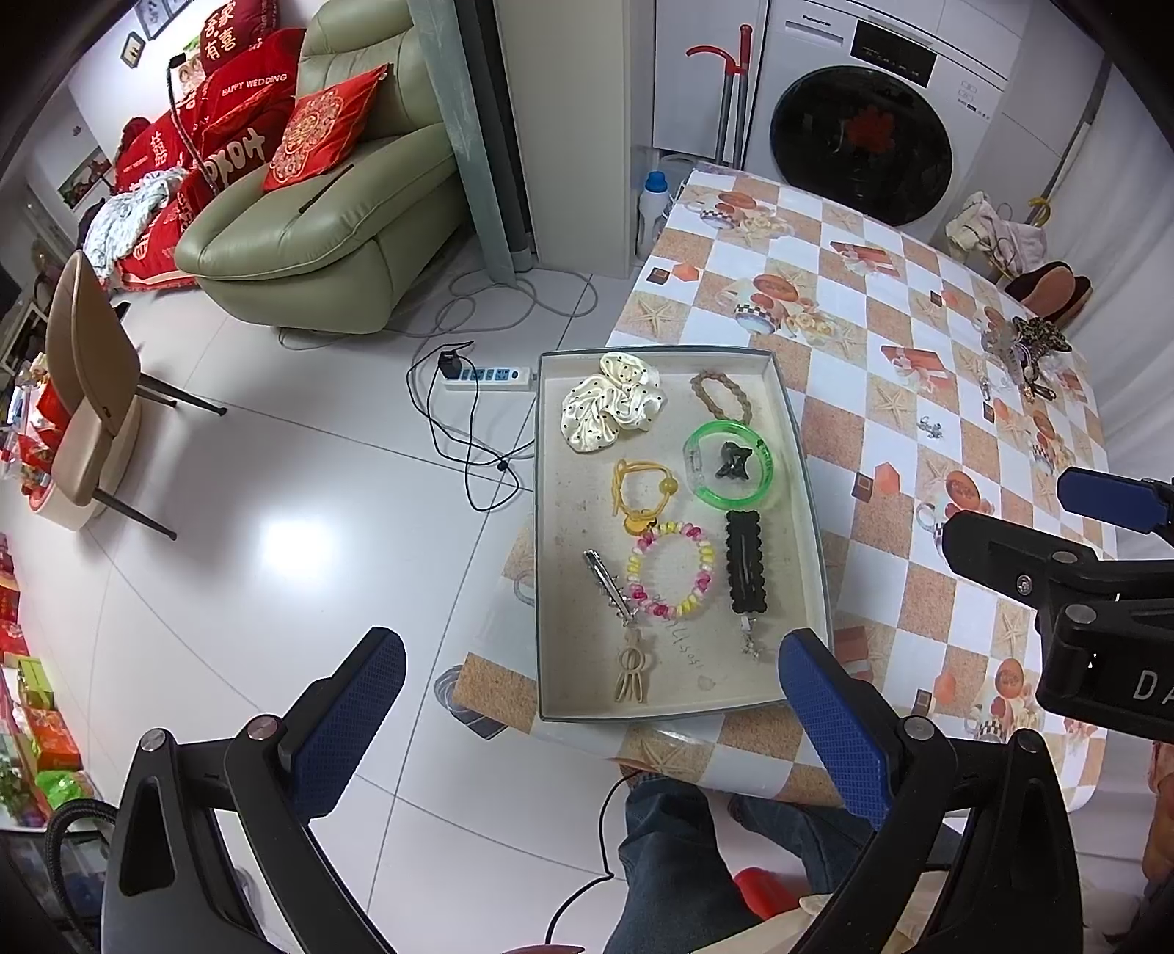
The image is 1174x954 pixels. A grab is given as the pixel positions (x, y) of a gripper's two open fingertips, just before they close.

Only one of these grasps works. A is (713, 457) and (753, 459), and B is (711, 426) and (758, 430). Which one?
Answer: A

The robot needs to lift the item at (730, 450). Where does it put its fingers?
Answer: [[710, 457], [758, 465]]

